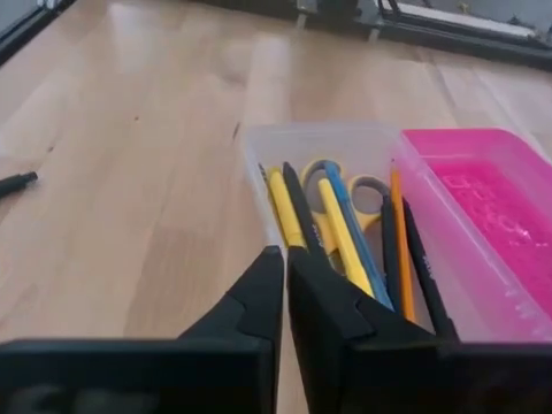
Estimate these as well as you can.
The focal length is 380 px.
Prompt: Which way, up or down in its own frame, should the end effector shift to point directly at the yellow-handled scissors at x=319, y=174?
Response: Down.

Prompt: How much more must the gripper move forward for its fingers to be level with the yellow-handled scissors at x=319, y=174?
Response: 19.5 centimeters.

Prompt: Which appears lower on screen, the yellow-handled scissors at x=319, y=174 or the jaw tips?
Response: The jaw tips.

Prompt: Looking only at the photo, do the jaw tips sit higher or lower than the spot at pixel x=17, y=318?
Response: Higher.

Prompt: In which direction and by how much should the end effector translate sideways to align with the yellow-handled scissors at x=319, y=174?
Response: 4.4 centimeters to the right.

